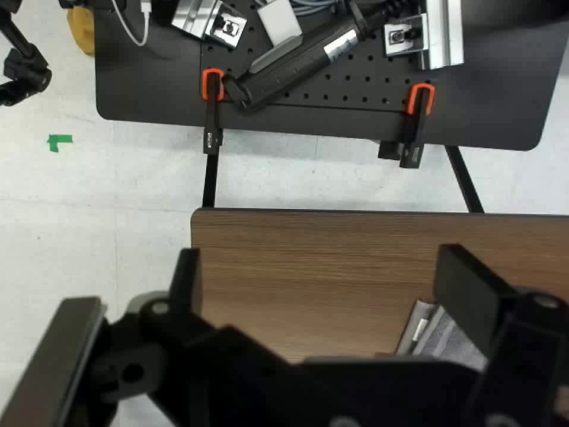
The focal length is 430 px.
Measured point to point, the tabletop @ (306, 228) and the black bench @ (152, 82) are 11.9 in apart.
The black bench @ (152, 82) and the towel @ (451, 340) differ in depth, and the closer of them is the black bench.
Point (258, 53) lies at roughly 22.5 in from the camera.
